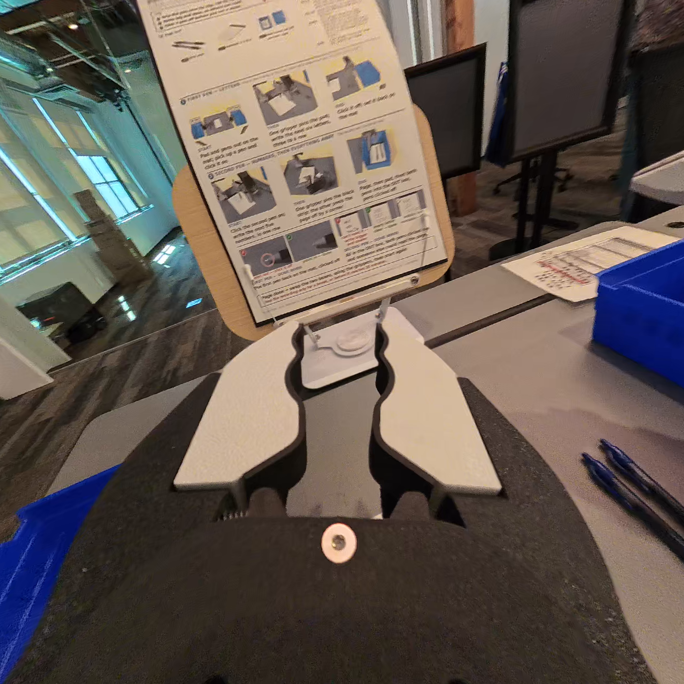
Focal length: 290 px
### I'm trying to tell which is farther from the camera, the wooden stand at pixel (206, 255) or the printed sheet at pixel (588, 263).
the printed sheet

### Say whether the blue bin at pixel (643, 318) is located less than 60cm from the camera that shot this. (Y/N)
Y

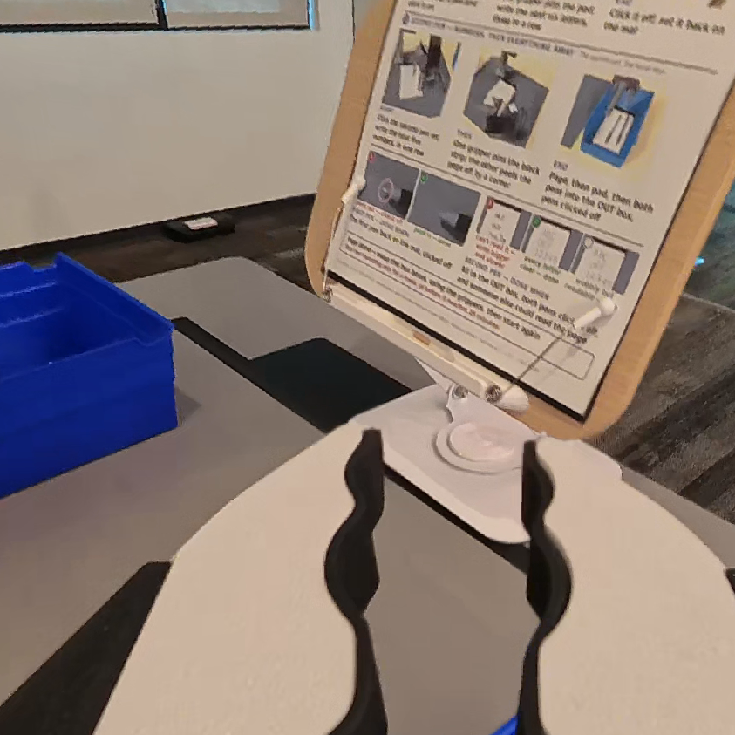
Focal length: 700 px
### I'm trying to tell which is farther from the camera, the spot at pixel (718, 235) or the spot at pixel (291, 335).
the spot at pixel (718, 235)

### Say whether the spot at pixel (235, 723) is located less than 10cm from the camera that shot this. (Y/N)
Y

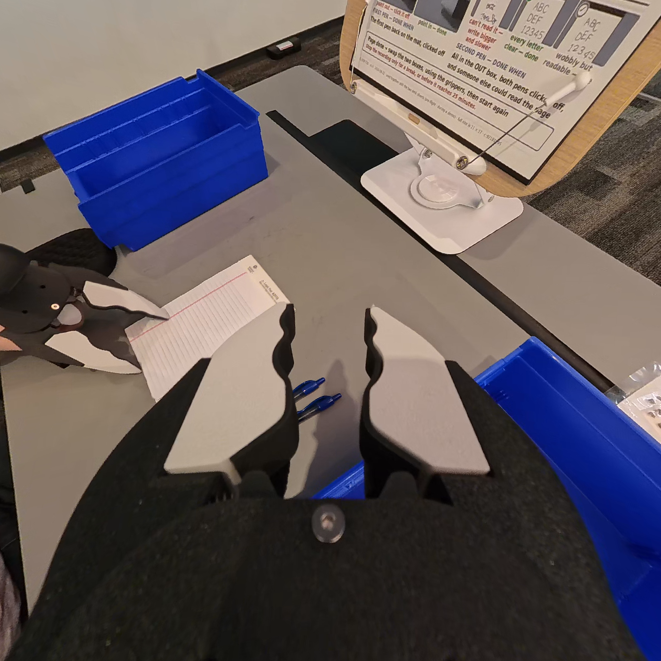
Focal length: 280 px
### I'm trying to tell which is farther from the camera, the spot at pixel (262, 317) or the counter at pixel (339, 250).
the counter at pixel (339, 250)

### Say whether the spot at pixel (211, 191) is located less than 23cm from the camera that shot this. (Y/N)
N

